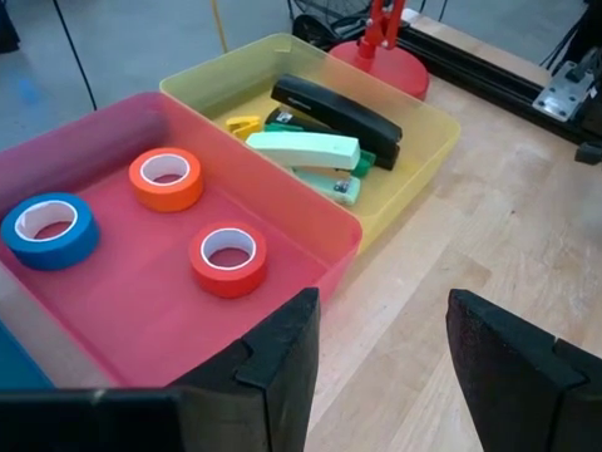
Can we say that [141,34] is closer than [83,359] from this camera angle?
No

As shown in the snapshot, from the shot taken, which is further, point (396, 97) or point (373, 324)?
point (396, 97)

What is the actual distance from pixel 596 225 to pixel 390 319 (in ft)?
0.908

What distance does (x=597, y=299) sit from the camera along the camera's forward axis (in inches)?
13.85

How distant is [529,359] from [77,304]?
33.7 centimetres

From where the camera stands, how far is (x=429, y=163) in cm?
37.3

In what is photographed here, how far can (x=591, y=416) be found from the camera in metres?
0.049

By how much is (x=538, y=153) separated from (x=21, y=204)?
0.550 meters

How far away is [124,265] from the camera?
0.351 meters

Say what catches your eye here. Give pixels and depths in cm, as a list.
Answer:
- pale green stapler [304, 151]: 38.0 cm
- black stapler [339, 116]: 42.7 cm

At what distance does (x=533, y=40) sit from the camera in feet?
8.901

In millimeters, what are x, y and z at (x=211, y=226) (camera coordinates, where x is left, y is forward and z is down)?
(73, 346, 1)

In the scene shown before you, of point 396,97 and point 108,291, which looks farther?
point 396,97

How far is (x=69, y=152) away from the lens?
0.370m

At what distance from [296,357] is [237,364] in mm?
14

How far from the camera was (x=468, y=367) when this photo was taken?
8.7cm

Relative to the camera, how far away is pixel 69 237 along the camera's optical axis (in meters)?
0.333

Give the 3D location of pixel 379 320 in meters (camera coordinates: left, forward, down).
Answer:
(-0.065, 0.329, 0.078)
